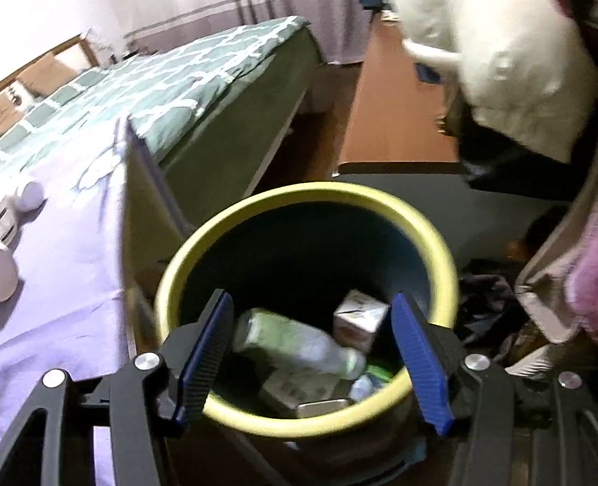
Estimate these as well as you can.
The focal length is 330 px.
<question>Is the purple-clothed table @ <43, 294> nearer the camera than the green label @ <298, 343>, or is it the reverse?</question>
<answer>the purple-clothed table</answer>
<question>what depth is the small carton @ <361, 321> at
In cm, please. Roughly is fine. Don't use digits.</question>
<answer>thirty-six centimetres</answer>
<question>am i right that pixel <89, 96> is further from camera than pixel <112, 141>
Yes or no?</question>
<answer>yes</answer>
